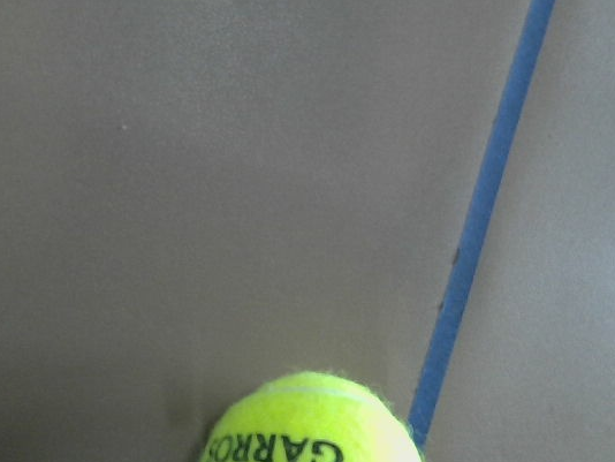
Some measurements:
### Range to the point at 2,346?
16.7 centimetres

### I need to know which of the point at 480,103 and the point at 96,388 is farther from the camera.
The point at 480,103

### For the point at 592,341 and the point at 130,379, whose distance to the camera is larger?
The point at 592,341

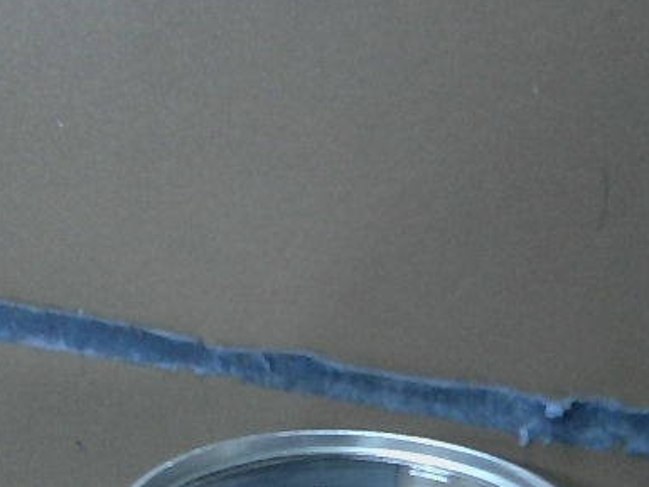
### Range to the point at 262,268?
16.0 centimetres

